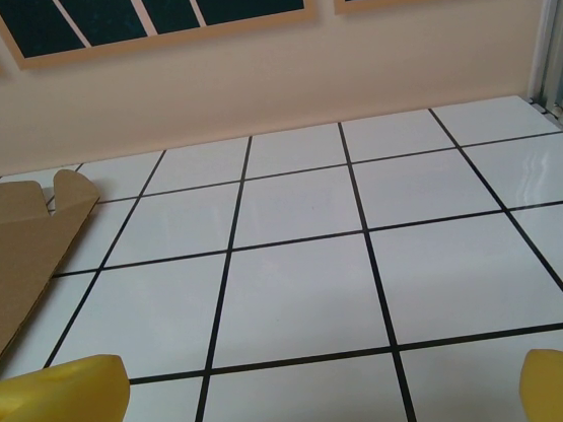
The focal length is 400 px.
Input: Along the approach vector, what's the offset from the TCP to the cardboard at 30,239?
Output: 233 millimetres
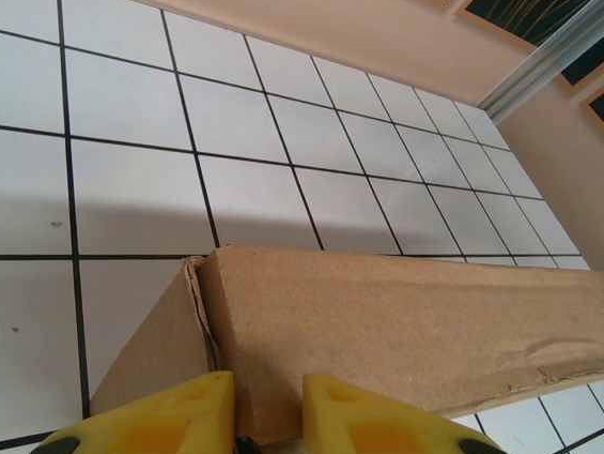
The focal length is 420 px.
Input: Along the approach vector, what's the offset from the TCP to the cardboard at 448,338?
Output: 37 millimetres
